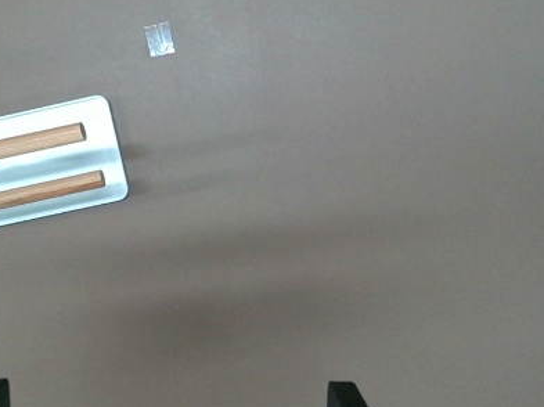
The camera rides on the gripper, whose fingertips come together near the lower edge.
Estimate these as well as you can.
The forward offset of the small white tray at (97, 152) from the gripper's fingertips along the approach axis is 0.378 m.
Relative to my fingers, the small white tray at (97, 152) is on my left.
